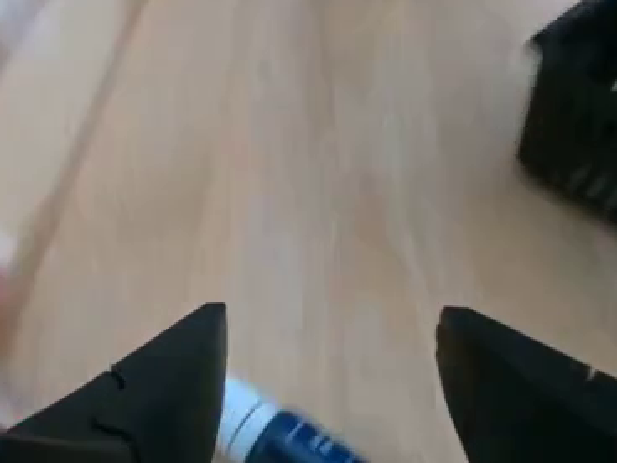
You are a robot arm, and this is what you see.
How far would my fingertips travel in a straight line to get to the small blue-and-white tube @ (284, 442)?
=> Distance from the claw tips to the small blue-and-white tube @ (284, 442) is estimated at 3.2 cm.
